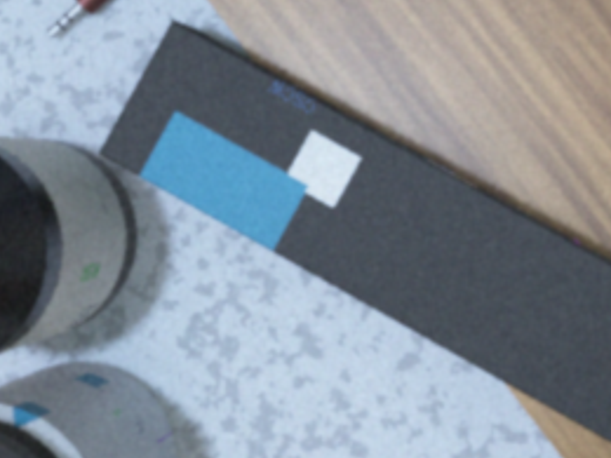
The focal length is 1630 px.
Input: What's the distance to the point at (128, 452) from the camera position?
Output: around 466 millimetres
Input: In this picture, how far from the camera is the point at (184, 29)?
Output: around 479 millimetres
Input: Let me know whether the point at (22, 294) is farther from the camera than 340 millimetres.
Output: yes
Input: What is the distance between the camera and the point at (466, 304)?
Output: around 471 millimetres
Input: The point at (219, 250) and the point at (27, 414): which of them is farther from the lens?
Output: the point at (219, 250)
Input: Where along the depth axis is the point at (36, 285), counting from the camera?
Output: around 427 millimetres
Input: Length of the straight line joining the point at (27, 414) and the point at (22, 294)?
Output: around 31 millimetres
